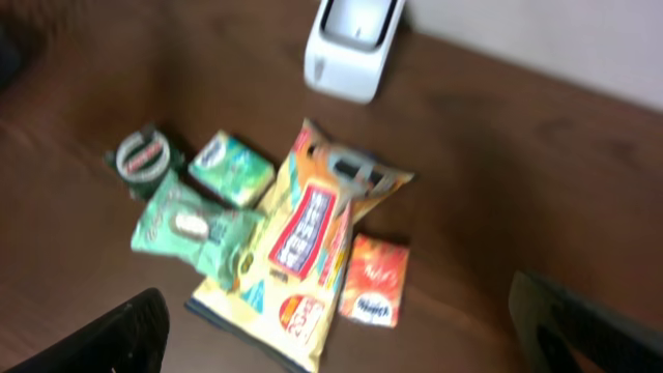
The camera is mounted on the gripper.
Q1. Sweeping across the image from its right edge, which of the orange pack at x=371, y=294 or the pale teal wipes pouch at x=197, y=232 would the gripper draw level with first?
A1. The orange pack.

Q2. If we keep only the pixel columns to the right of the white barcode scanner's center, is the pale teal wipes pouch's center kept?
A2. No.

